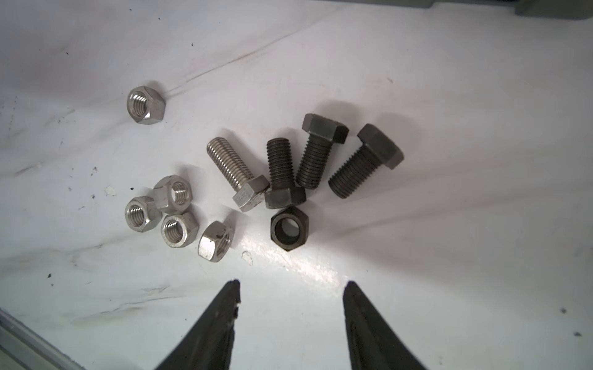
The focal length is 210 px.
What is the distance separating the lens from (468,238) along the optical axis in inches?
4.65

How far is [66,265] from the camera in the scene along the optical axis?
8.09 inches

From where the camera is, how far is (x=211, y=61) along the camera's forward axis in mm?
149

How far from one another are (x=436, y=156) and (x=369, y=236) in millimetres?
59

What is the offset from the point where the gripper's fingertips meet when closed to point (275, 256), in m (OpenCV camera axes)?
(-0.009, 0.004, 0.054)

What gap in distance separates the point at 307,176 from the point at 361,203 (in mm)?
39

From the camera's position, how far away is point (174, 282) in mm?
173

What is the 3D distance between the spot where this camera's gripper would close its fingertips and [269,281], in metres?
0.062

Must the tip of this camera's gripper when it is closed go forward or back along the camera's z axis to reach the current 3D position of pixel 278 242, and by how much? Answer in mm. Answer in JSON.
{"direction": "forward", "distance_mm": 38}

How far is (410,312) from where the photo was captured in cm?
12.9

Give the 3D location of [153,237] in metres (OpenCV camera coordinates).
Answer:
(-0.114, 0.049, 0.175)

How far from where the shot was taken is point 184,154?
0.528 ft

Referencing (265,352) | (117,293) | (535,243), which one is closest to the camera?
(535,243)

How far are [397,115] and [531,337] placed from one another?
0.446 feet

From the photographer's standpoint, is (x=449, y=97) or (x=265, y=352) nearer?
(x=449, y=97)

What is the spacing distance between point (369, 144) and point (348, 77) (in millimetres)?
47

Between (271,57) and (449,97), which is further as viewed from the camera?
(271,57)

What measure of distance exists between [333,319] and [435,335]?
0.201 ft

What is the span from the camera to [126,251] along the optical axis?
18.4 centimetres

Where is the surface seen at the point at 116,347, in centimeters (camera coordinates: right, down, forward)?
(-16.2, 15.3, 19.6)

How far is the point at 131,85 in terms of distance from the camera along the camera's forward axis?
169 mm

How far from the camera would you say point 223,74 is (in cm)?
14.8

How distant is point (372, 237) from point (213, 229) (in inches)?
4.09

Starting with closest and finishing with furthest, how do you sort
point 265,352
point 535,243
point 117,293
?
point 535,243
point 265,352
point 117,293

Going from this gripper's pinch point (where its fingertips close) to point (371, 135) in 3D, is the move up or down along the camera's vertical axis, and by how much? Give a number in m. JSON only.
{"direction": "up", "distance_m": 0.069}

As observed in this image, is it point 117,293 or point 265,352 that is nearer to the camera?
point 265,352

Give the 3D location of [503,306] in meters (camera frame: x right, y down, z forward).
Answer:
(0.120, 0.069, 0.116)
